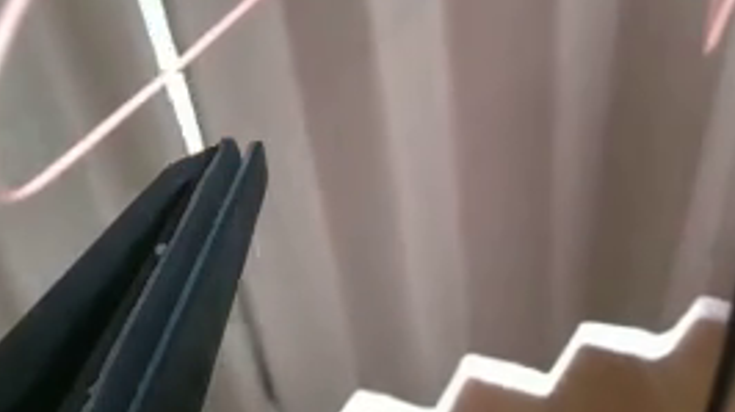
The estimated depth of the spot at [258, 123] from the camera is 98.3cm.
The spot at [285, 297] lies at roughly 114.6cm from the camera.
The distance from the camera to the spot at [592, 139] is 117.1cm.
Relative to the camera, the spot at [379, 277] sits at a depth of 119.0cm.
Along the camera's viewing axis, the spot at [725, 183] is 129.0cm out.
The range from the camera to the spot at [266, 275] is 110.0cm.
